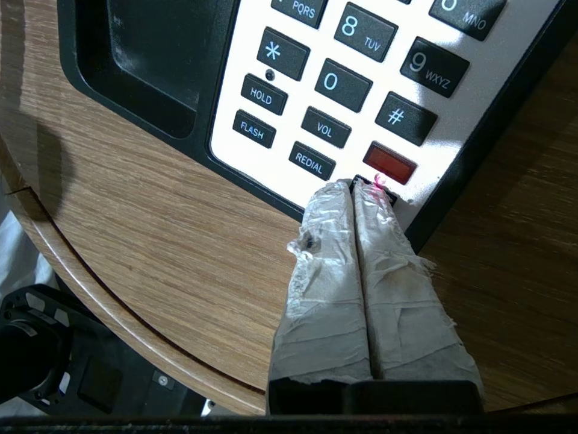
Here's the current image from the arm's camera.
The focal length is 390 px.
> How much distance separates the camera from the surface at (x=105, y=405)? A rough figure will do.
48 centimeters
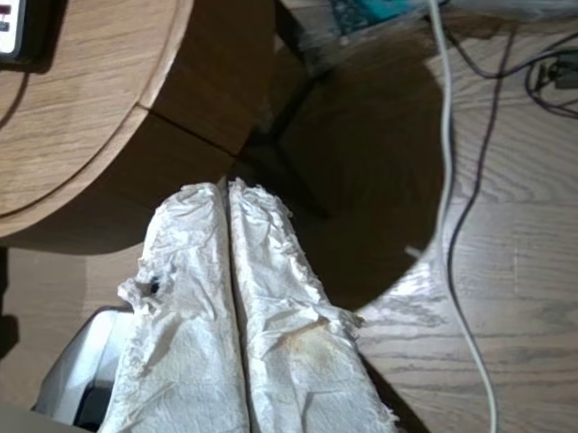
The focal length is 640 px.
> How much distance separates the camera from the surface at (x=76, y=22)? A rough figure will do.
47 centimeters
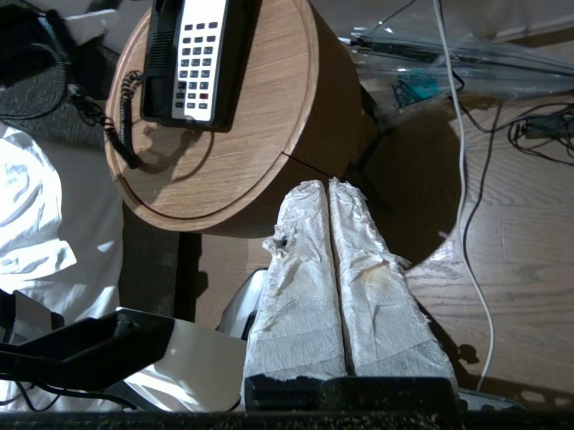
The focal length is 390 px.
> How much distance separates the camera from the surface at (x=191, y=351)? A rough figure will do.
42 centimeters
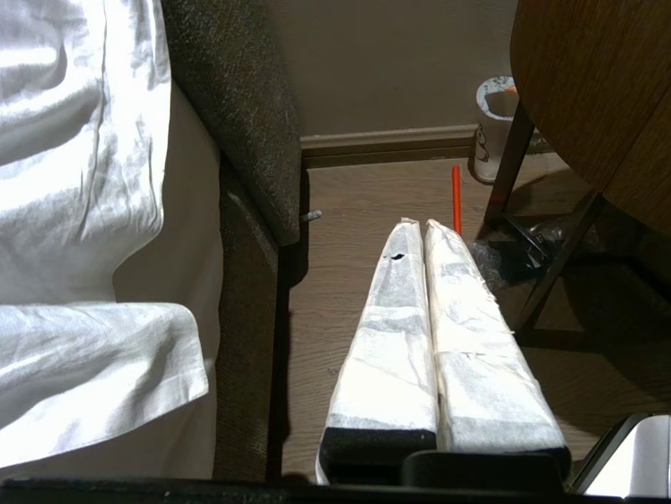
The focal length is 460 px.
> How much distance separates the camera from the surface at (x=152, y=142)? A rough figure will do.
30 centimeters
